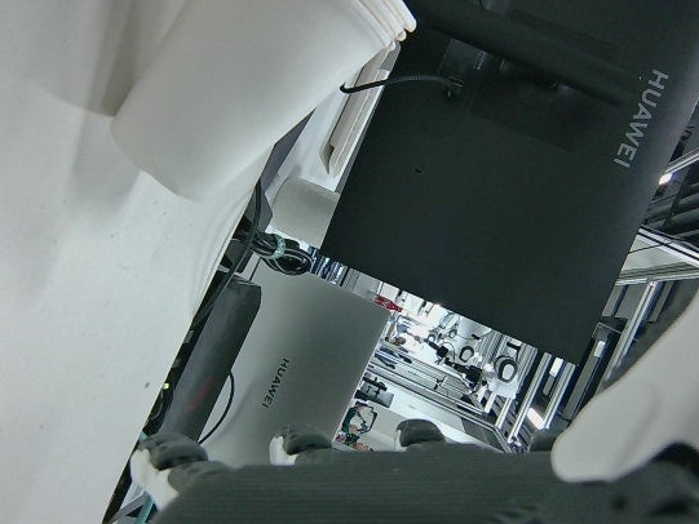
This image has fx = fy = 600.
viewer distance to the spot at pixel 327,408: 77cm
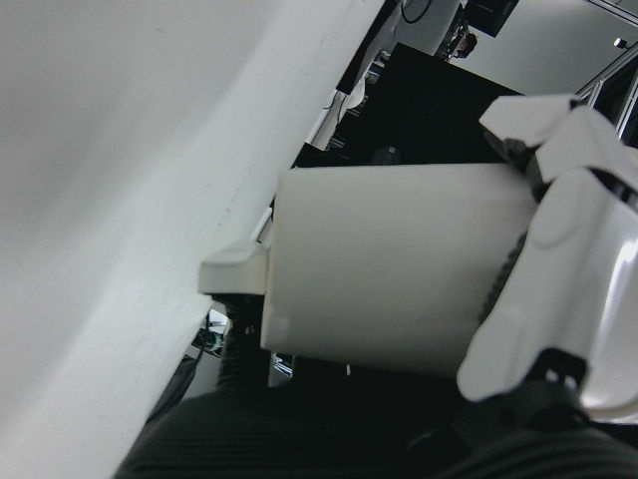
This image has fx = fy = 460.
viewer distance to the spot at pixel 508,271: 10cm
